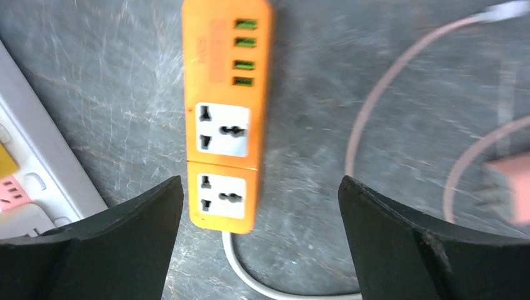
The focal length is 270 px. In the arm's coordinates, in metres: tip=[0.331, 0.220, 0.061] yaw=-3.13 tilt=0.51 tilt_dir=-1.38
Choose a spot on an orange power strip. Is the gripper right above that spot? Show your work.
Orange power strip: at (227, 25)
Where the gripper would land: (269, 143)
Gap right in the picture ≈ -0.022 m
Gap up in the picture ≈ 0.080 m
Picture right, in the arm's axes = (cos(yaw), sin(yaw)) = (cos(-3.13), sin(-3.13)) = (-1.000, -0.012)
Picture up, in the arm's axes = (-sin(yaw), cos(yaw)) = (0.012, -1.000)
Move = gap right × picture right + gap up × picture up = -0.022 × (-1.000, -0.012) + 0.080 × (0.012, -1.000) = (0.023, -0.080) m
Goal = tip + move = (0.331, 0.220) + (0.023, -0.080) = (0.354, 0.140) m
Distance to move = √(0.023² + (-0.080)²) = 0.083 m
Lined up (within 0.02 m)? 0.083 ≥ 0.02, so no
